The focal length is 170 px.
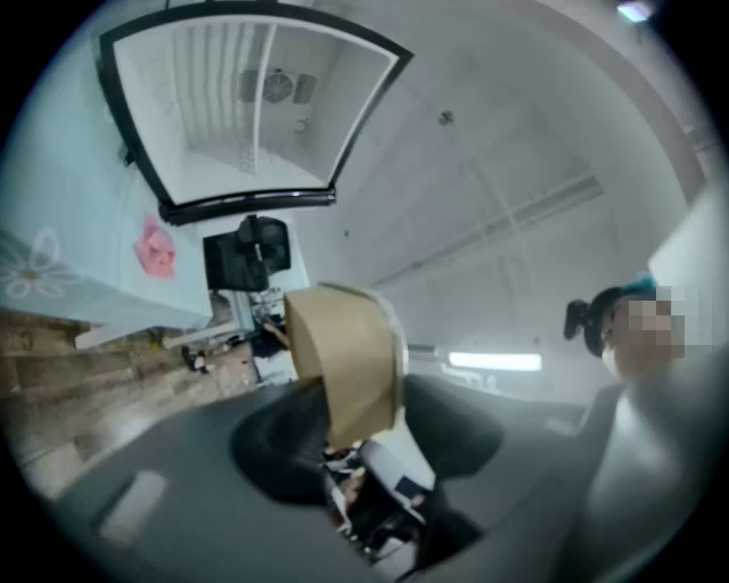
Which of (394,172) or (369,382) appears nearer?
(369,382)

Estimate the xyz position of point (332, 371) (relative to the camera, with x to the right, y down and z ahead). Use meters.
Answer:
(-0.018, 0.041, 0.084)

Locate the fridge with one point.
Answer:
(245, 104)

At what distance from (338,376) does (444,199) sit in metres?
2.832

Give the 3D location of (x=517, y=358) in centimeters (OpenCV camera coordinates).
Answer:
(162.8, 69.8, 143.0)

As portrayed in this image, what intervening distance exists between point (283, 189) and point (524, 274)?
243.1cm

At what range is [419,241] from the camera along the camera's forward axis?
284.8cm

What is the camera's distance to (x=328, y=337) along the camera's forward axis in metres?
0.089

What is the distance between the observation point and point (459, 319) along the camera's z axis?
251.4 cm

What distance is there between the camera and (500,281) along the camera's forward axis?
6.178ft

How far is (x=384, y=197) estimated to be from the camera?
315.7cm

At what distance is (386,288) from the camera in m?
3.866

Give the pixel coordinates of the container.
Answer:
[347, 360]

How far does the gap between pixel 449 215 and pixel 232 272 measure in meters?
2.650

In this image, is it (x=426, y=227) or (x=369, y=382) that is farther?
(x=426, y=227)

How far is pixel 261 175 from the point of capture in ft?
1.194

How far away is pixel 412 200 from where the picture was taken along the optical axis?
268.8cm

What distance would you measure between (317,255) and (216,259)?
14.822 feet

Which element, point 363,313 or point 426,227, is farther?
point 426,227
